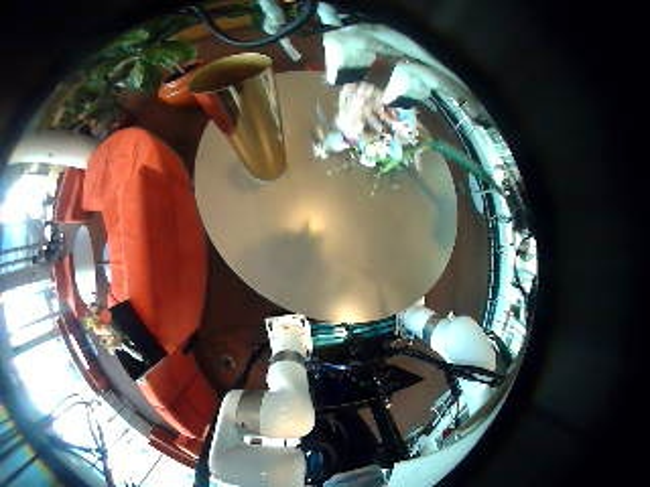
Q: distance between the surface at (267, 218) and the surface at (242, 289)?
I get 33.5 inches.
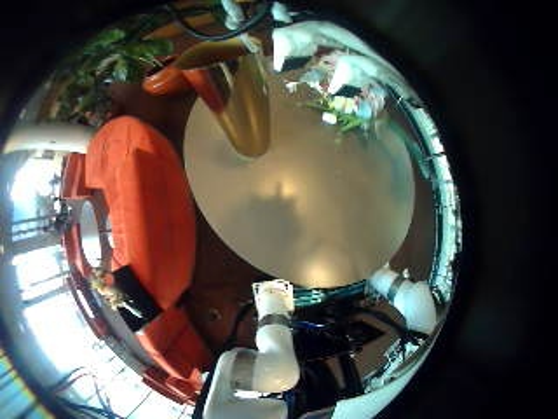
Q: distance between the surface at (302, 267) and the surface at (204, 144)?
I get 18.4 inches.
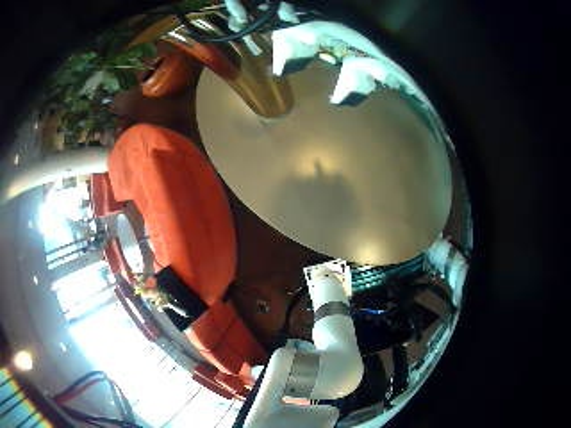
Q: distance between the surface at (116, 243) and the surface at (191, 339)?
I get 97.3 inches.
